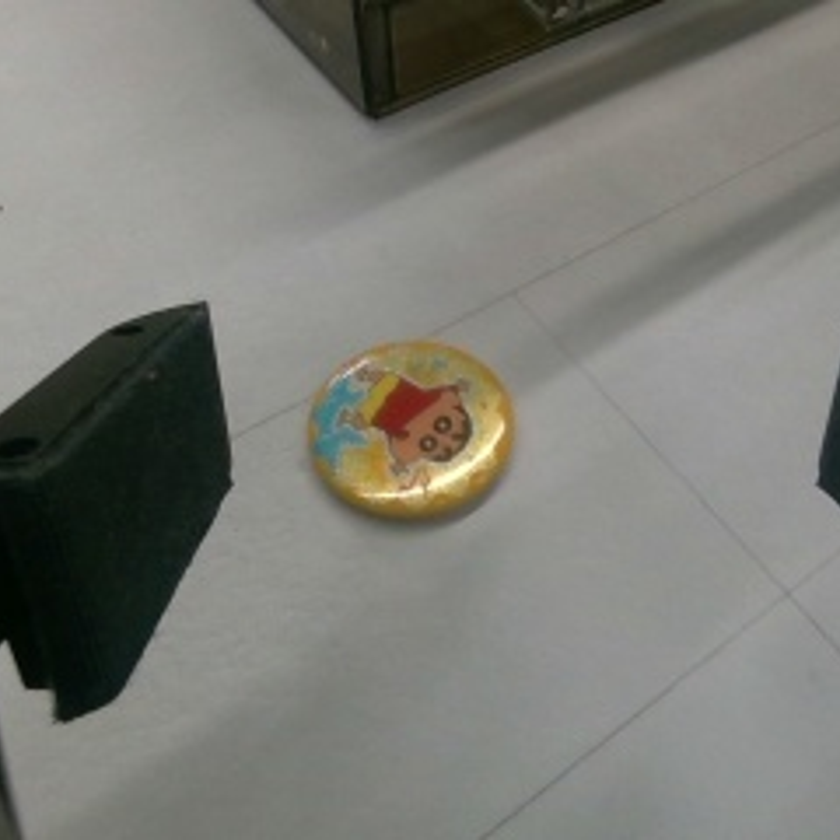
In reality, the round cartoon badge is 43 mm wide.
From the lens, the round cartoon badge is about 163 mm away.
